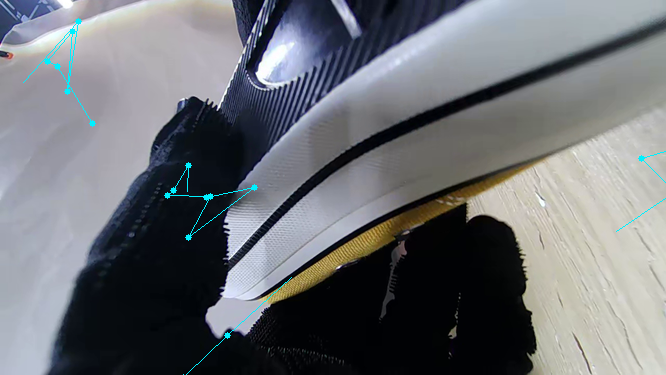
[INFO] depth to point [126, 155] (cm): 62.1
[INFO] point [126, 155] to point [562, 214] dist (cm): 74.2
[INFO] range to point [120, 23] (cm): 73.9
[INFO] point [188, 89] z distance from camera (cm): 67.8
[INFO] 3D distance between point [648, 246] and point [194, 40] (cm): 87.9
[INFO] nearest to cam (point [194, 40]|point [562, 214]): point [562, 214]
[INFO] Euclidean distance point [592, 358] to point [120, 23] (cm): 105.8
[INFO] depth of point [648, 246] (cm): 12.0
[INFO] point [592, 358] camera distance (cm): 16.0
